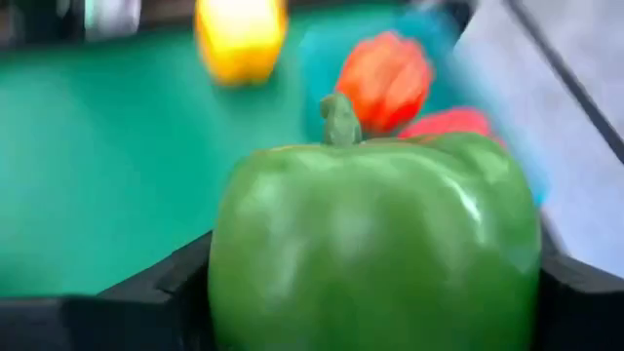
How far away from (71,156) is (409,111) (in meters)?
0.303

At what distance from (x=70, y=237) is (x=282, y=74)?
0.243 m

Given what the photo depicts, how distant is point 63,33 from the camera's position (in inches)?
12.13

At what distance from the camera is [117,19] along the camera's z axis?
0.316m

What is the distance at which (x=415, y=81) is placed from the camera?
268 mm

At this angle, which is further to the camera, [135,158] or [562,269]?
[135,158]

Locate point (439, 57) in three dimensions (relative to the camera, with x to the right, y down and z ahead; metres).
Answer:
(0.120, -0.108, 0.291)

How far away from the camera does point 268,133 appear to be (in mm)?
310

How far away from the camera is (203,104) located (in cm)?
31.7

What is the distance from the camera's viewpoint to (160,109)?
31.1 cm

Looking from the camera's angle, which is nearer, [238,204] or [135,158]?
[238,204]

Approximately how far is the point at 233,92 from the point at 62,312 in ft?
1.016

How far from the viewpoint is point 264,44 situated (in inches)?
10.63

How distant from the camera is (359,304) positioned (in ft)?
0.188

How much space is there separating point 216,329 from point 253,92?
28.6 centimetres

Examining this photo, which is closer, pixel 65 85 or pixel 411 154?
pixel 411 154

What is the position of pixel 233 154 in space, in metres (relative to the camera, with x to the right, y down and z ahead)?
(-0.072, -0.018, 0.299)

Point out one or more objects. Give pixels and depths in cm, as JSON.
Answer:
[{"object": "glossy green bell pepper", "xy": [375, 248], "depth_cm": 5.8}]
